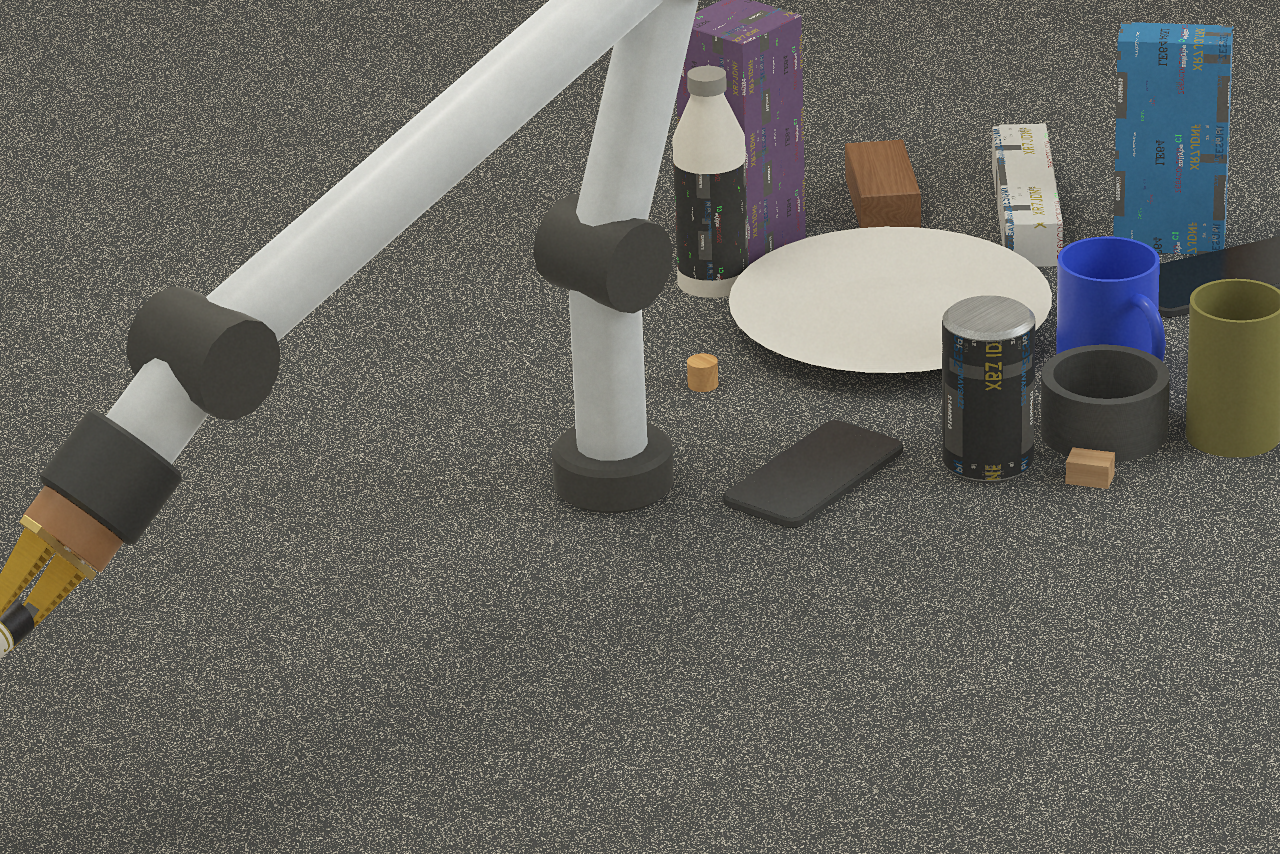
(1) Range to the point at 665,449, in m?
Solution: 2.86 m.
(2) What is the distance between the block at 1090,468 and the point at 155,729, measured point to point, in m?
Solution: 0.70 m.
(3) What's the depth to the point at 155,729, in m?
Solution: 2.63 m.
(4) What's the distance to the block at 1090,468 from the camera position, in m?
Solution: 2.86 m.
